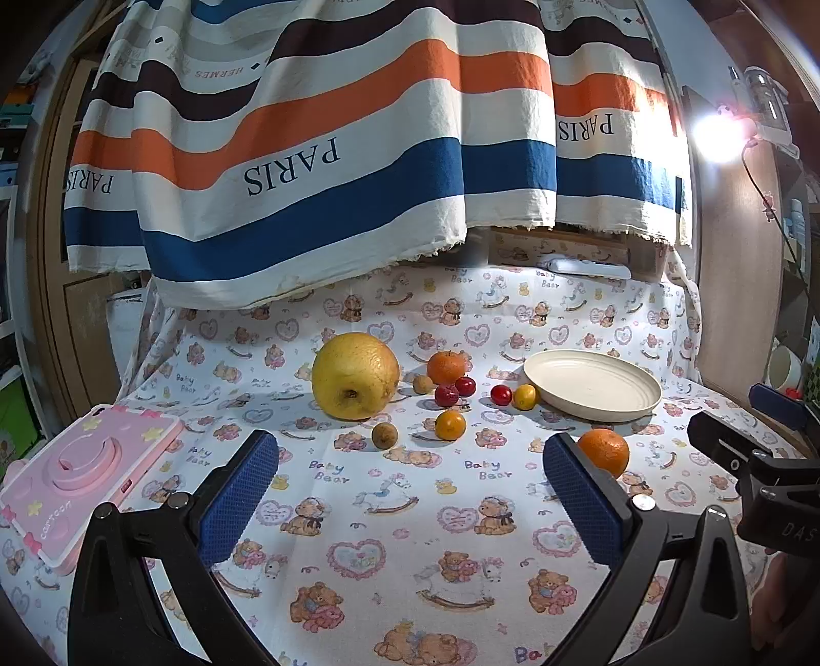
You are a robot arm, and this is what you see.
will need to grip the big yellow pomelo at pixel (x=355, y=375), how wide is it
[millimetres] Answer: 87 millimetres
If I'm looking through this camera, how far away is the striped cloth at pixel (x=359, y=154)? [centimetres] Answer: 31.3 centimetres
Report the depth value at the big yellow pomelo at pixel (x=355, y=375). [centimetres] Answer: 28.4 centimetres
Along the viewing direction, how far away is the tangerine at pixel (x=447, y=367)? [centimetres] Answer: 39.1 centimetres
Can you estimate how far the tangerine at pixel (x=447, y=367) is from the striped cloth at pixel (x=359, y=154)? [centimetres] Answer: 27.9 centimetres
